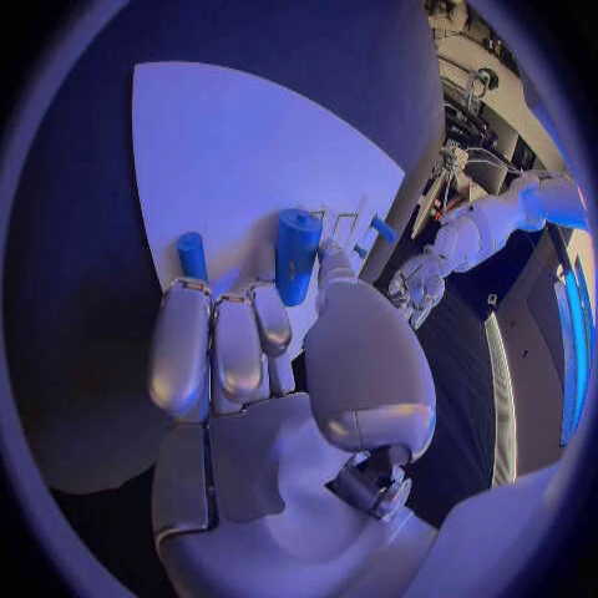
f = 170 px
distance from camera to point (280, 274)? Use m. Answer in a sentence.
It's roughly 0.133 metres from the lens.
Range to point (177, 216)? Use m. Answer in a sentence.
Its depth is about 0.073 metres.
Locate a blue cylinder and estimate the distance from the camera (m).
(297, 257), 0.120 metres
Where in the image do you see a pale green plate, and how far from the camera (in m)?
There isn't a pale green plate in this view.
